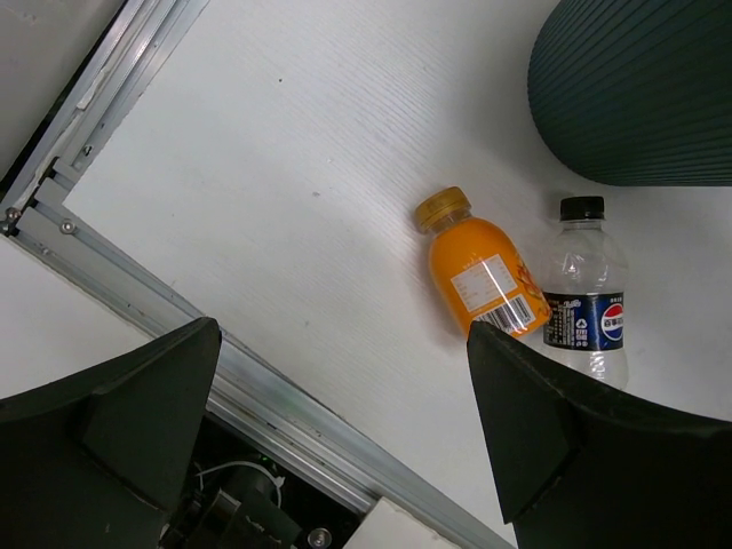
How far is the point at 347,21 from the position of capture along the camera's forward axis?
1.121 ft

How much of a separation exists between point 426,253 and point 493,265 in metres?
0.072

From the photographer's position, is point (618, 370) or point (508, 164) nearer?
point (618, 370)

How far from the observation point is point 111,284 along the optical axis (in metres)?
0.369

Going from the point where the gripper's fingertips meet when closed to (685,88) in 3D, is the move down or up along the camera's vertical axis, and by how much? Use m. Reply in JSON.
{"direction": "up", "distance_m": 0.096}

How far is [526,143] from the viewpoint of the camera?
354mm

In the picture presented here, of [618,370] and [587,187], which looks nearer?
[618,370]

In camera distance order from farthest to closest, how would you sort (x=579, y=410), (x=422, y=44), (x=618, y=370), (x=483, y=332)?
(x=422, y=44) > (x=618, y=370) > (x=483, y=332) > (x=579, y=410)

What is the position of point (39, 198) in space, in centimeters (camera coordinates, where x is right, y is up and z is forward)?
(-26.2, 6.6, 36.6)

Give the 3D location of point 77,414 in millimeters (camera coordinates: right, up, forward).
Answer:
(-49, -24, 77)

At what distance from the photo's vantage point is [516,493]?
0.341ft

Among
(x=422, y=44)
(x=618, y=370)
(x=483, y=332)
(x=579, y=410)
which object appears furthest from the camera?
(x=422, y=44)

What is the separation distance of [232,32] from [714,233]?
0.419 metres

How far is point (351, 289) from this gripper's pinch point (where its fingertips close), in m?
0.217

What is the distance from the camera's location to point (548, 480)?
8.6 cm

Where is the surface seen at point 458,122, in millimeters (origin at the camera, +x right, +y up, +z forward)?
(79, 123, 352)

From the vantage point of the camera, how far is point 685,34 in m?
0.171

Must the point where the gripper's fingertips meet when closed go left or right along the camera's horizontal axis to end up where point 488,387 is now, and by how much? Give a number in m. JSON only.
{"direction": "right", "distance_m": 0.042}

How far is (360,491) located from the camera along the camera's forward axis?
1.283 ft

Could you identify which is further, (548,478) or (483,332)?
(483,332)

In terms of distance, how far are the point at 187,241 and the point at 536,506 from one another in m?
0.329

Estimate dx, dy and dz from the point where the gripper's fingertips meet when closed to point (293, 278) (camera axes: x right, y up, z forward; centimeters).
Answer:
(-4.7, 1.7, 21.5)

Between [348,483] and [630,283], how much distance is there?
294mm

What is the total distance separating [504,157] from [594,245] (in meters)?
0.096

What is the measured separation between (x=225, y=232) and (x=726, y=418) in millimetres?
454

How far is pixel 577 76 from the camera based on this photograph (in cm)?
26.5

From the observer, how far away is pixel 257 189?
35.6cm
